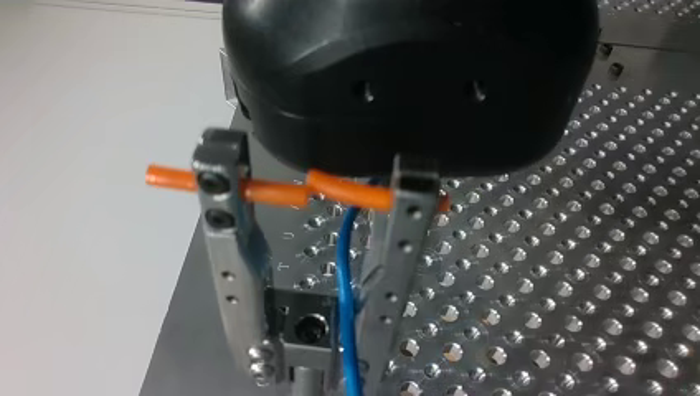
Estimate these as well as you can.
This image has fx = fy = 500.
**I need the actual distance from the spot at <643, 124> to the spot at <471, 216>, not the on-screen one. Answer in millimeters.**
It's about 170 mm.

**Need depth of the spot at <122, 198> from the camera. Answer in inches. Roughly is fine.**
It's about 11 in away.

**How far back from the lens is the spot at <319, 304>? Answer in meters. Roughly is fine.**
Looks like 0.10 m.

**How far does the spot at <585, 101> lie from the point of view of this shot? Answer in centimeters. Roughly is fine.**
About 37 cm from the camera.

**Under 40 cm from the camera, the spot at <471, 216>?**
Yep.

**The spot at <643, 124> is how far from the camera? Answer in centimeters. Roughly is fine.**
36 cm, roughly.

